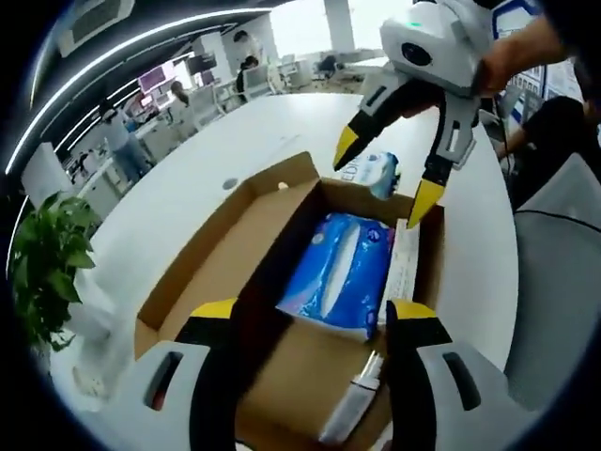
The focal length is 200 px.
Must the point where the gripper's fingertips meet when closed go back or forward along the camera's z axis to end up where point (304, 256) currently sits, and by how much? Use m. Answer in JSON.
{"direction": "forward", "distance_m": 0.088}

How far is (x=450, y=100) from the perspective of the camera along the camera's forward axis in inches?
4.23

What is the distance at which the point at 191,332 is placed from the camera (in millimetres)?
67

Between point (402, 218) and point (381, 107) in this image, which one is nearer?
point (381, 107)

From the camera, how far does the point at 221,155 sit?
0.548 meters

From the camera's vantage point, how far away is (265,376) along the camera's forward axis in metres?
0.172

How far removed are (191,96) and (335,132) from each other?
226.9 centimetres

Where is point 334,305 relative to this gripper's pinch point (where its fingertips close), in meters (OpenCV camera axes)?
(0.026, 0.029, 0.046)

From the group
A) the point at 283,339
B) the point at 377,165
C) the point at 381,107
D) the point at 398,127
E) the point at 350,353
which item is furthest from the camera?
the point at 398,127

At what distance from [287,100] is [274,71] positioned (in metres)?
3.416

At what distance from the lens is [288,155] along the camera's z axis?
0.463 m

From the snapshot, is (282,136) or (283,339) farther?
(282,136)

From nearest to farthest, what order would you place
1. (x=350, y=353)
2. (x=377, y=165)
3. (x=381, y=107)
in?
(x=381, y=107) < (x=350, y=353) < (x=377, y=165)

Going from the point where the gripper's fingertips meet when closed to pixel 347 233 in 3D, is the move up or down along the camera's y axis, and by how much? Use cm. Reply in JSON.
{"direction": "up", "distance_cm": 3.4}

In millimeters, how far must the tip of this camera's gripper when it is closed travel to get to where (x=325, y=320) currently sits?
62

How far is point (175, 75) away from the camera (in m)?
1.949

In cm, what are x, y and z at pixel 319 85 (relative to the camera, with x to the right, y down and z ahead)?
(24.0, -305.0, 382.8)

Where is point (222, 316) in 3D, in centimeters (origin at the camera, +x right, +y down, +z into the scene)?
(-4.3, 4.8, 8.4)

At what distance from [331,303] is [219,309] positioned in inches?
4.37

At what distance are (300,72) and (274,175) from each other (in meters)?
4.706

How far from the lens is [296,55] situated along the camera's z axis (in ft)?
11.965

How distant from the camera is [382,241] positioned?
203 mm

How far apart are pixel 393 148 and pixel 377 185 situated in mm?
222

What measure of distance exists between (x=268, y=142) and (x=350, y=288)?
1.586 ft

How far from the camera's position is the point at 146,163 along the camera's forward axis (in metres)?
1.961

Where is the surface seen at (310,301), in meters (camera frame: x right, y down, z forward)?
(0.001, 0.078, 0.178)
